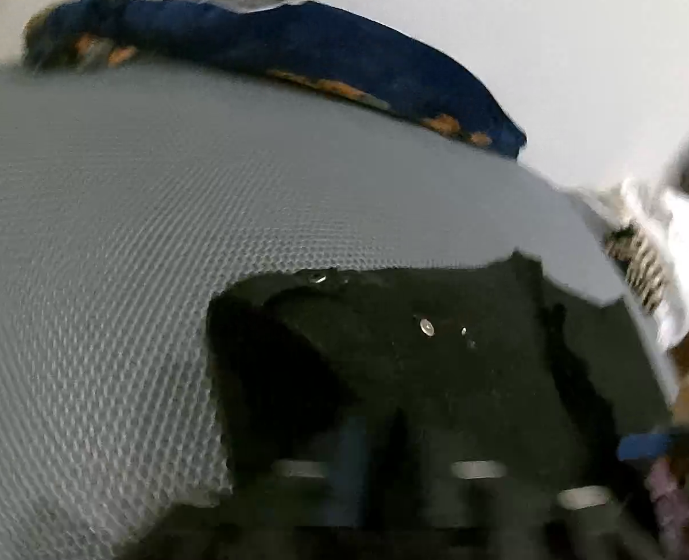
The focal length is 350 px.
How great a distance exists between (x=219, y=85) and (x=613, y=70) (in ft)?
2.77

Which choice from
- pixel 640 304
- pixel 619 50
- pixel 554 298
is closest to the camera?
pixel 554 298

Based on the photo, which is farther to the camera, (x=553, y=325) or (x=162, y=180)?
(x=553, y=325)

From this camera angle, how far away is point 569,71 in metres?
0.55

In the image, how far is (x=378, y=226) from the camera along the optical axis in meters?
0.27

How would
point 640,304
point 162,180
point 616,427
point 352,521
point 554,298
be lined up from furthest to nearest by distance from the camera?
point 640,304, point 554,298, point 616,427, point 162,180, point 352,521

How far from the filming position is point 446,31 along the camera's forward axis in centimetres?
46.2

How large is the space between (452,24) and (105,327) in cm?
61.2

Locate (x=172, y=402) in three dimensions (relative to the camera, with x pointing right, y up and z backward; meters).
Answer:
(-0.073, -0.049, -0.129)

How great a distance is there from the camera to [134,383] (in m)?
0.13

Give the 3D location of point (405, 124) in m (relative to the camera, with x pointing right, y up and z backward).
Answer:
(0.082, 0.224, -0.466)

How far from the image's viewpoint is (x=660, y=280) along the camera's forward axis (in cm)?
78.1

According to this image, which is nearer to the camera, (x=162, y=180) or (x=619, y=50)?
(x=162, y=180)

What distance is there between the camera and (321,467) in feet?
0.26

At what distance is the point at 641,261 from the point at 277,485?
1.11 metres

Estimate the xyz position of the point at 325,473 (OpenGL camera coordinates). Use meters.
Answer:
(-0.006, -0.047, -0.077)

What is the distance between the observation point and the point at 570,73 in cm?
55.4

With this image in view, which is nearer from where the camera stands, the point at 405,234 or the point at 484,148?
the point at 405,234

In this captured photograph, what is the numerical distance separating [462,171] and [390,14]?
278 mm

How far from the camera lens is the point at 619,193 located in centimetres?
94.4

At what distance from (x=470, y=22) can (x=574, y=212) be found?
0.51 metres

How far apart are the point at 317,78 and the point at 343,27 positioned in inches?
2.99

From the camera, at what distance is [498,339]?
8.75 inches
